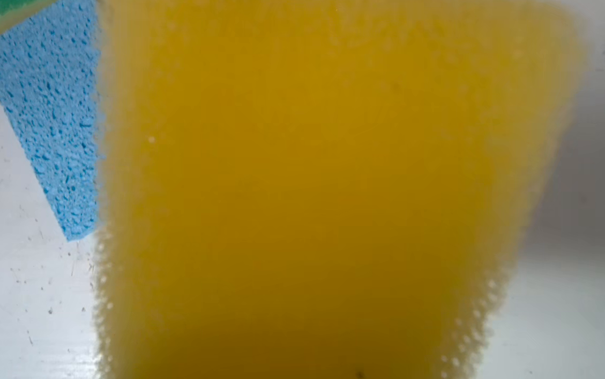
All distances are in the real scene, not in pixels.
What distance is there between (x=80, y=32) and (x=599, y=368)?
340 millimetres

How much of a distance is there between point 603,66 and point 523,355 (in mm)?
163

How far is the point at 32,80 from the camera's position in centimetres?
18.9

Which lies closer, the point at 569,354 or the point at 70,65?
the point at 70,65

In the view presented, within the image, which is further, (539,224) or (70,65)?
(539,224)

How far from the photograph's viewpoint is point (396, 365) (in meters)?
0.125

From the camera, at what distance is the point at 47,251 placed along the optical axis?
0.201 metres

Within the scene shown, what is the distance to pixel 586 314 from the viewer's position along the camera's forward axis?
221 millimetres

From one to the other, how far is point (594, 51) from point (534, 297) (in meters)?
0.139

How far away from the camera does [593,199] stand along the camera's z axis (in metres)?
0.224

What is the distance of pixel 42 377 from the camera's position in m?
0.199

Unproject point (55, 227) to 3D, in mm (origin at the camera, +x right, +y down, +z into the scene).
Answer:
(-146, 21, 202)

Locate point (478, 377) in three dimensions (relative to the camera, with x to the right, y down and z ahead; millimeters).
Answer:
(95, 96, 216)

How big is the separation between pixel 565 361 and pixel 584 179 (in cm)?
9.5

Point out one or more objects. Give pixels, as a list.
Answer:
- yellow sponge (311,182)

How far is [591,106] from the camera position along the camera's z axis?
0.225 meters

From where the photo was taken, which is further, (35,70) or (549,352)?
(549,352)

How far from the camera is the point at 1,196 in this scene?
0.200 m
